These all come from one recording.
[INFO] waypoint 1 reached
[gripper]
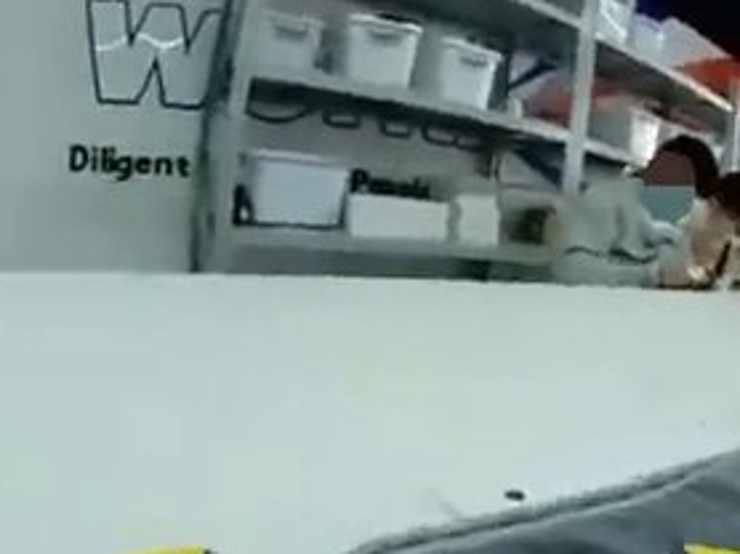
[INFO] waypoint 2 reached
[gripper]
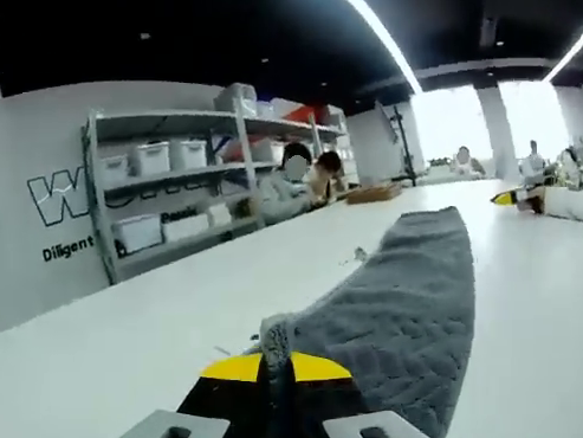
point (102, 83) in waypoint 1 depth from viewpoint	2.1 meters
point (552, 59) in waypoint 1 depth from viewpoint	3.0 meters
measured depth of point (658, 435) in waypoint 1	0.3 meters
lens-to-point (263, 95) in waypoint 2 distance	4.0 meters
